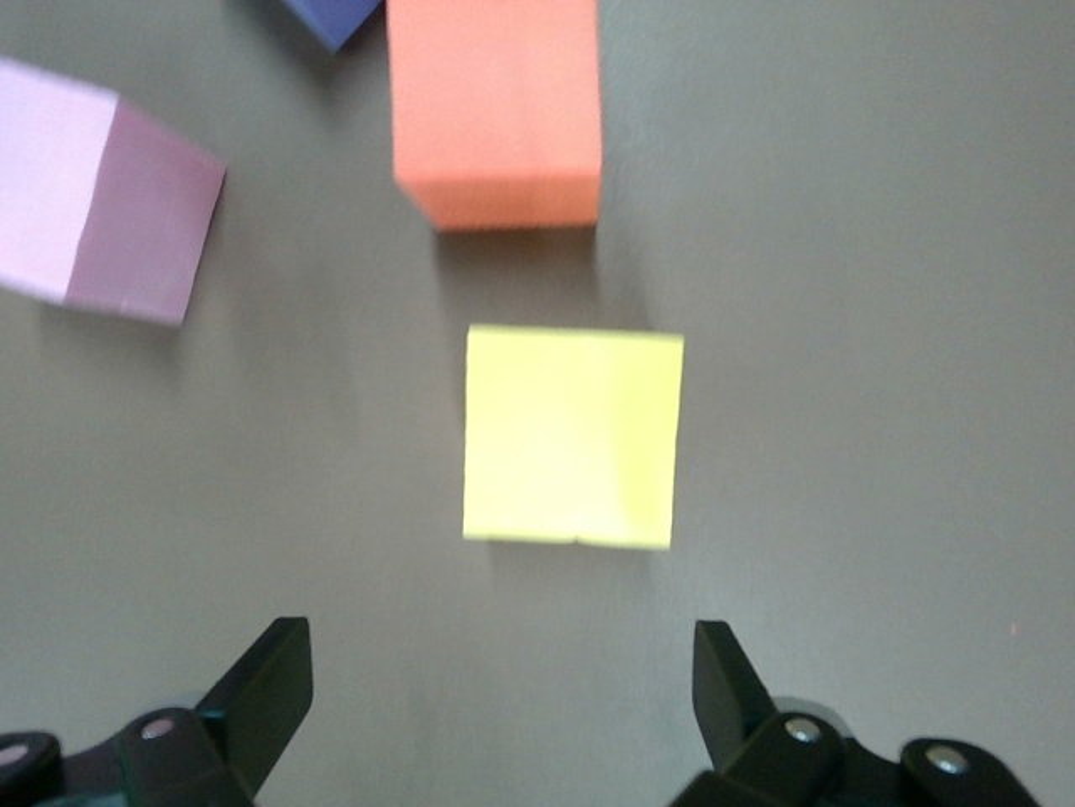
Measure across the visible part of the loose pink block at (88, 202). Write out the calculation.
Actual size ≈ 6.4 cm
Endpoints: (59, 303), (119, 96)
Size in the image = sqrt((119 - 59)^2 + (303 - 96)^2) = 216 px
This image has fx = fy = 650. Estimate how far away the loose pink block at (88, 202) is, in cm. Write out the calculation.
Distance from the camera = focal length * actual size / size in the image = 650 * 6.4 / 216 = 19.3 cm
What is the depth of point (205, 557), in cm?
26.0
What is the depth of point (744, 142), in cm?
23.9
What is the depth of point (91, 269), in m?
0.200
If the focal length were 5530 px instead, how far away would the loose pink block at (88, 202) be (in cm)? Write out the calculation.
Distance from the camera = focal length * actual size / size in the image = 5530 * 6.4 / 216 = 163.9 cm
